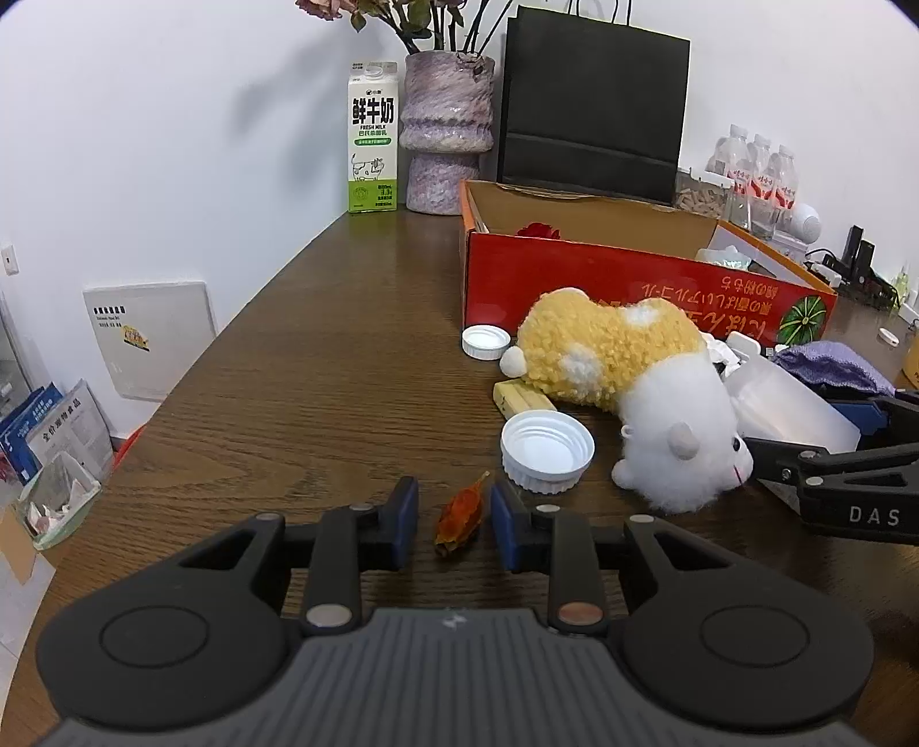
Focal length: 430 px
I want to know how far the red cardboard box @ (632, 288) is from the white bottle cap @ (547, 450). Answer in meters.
That's roughly 0.147m.
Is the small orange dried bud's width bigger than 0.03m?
nope
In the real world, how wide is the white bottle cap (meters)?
About 0.039m.
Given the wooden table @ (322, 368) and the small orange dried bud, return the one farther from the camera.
The wooden table, I'd say.
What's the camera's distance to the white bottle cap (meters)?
Around 0.178m.
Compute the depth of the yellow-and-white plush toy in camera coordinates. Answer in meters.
Maybe 0.195m.
